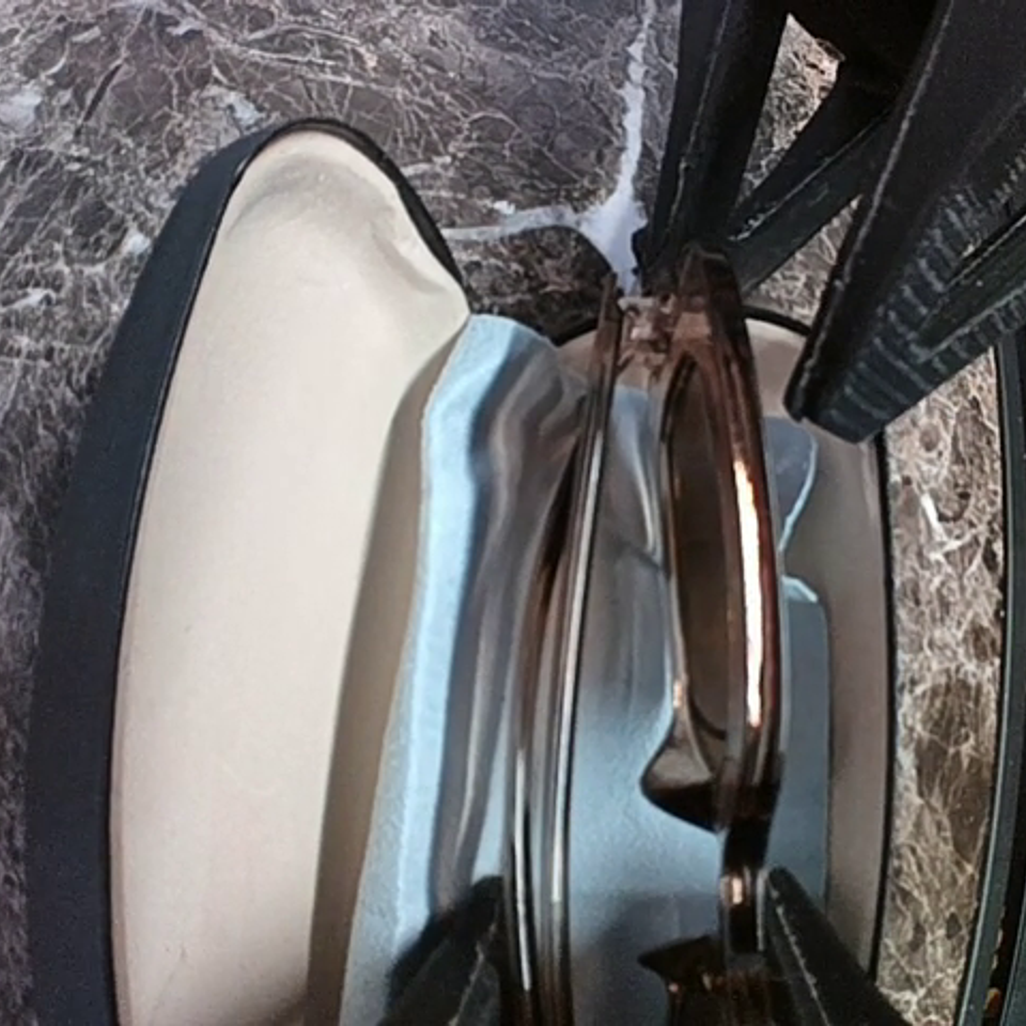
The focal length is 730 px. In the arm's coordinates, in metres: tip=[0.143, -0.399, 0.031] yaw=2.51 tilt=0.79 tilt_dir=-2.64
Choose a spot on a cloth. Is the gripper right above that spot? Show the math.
Cloth: at (449, 642)
Spot straight below the gripper: (638, 904)
Error right in the picture ≈ -0.027 m
Error up in the picture ≈ 0.036 m
Picture right, in the arm's axes = (cos(yaw), sin(yaw)) = (cos(2.51), sin(2.51)) = (-0.807, 0.590)
Picture up, in the arm's axes = (-sin(yaw), cos(yaw)) = (-0.590, -0.807)
Move = error right × picture right + error up × picture up = -0.027 × (-0.807, 0.590) + 0.036 × (-0.590, -0.807) = (0.001, -0.045) m
Target = tip + move = (0.143, -0.399) + (0.001, -0.045) = (0.144, -0.444) m
Distance to move = √(0.001² + (-0.045)²) = 0.045 m
Lined up (within 0.02 m)? 0.045 ≥ 0.02, so no
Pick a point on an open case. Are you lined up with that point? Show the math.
Open case: at (80, 642)
Spot straight below the gripper: (638, 904)
Error right in the picture ≈ -0.062 m
Error up in the picture ≈ 0.030 m
Picture right, in the arm's axes = (cos(yaw), sin(yaw)) = (cos(2.51), sin(2.51)) = (-0.807, 0.590)
Picture up, in the arm's axes = (-sin(yaw), cos(yaw)) = (-0.590, -0.807)
Move = error right × picture right + error up × picture up = -0.062 × (-0.807, 0.590) + 0.030 × (-0.590, -0.807) = (0.032, -0.061) m
Target = tip + move = (0.143, -0.399) + (0.032, -0.061) = (0.175, -0.460) m
Distance to move = √(0.032² + (-0.061)²) = 0.069 m
Lined up (within 0.02 m)? 0.069 ≥ 0.02, so no
